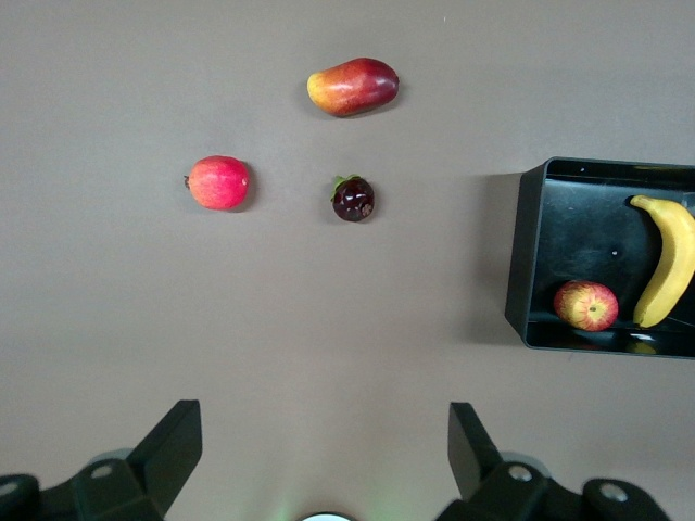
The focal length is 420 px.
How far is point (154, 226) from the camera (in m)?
0.64
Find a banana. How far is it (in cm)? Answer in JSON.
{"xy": [674, 221], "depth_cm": 57.3}
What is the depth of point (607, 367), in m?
0.64
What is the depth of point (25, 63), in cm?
60.7
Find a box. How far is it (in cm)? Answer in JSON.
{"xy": [578, 230], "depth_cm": 61.5}
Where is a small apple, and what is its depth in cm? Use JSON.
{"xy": [584, 303], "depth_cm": 56.4}
